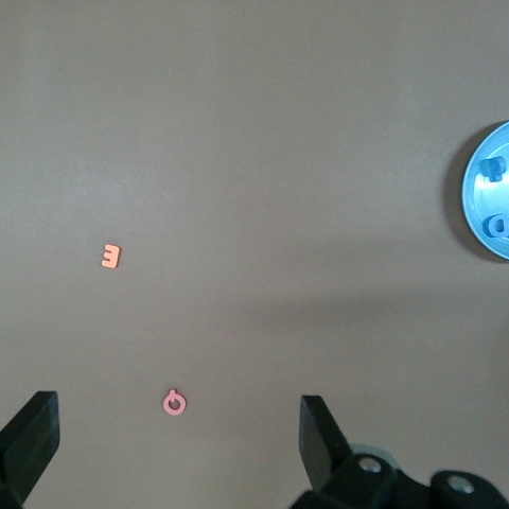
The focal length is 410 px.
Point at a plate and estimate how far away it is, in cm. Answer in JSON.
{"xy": [503, 177], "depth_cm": 56.4}
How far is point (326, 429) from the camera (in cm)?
12.3
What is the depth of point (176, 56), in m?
0.567
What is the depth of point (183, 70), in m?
0.568
